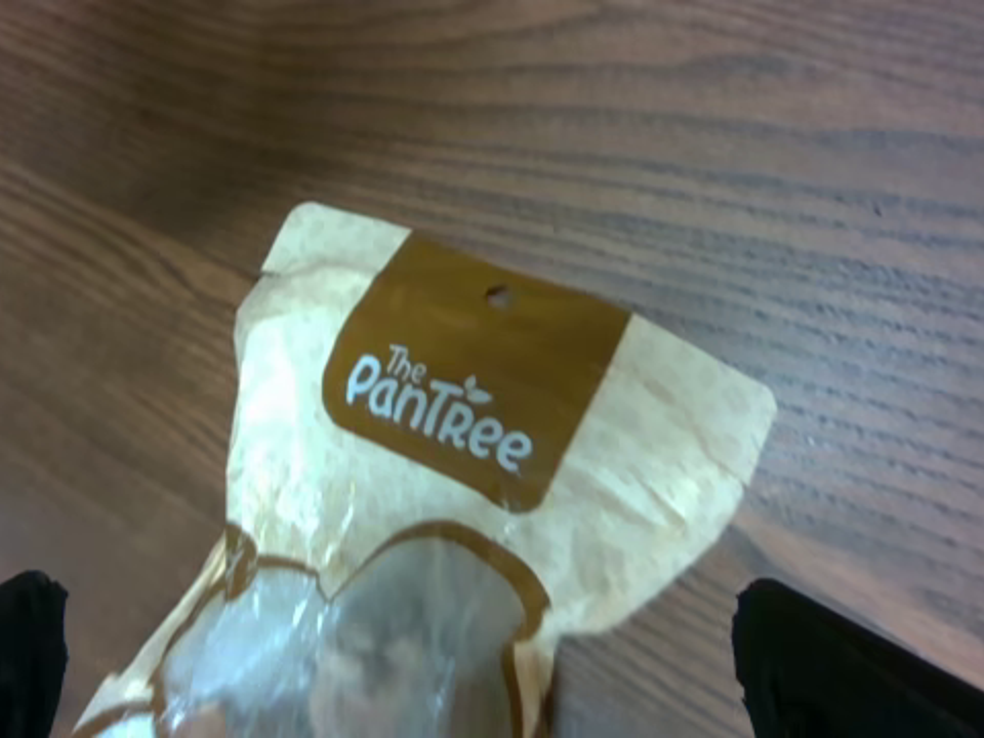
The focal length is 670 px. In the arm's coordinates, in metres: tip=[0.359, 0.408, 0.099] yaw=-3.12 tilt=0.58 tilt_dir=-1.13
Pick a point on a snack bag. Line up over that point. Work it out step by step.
Snack bag: at (493, 460)
Going straight down, the gripper lands at: (492, 534)
Gap right in the image ≈ 0.000 m
Gap up in the image ≈ 0.018 m
Image right, in the arm's axes = (cos(yaw), sin(yaw)) = (cos(-3.12), sin(-3.12)) = (-1.000, -0.022)
Image up, in the arm's axes = (-sin(yaw), cos(yaw)) = (0.022, -1.000)
Move = gap right × image right + gap up × image up = 0.000 × (-1.000, -0.022) + 0.018 × (0.022, -1.000) = (0.000, -0.018) m
Target = tip + move = (0.359, 0.408) + (0.000, -0.018) = (0.359, 0.390) m
Distance to move = √(0.000² + (-0.018)²) = 0.018 m
Already lined up (within 0.02 m)? 0.018 < 0.02, so yes
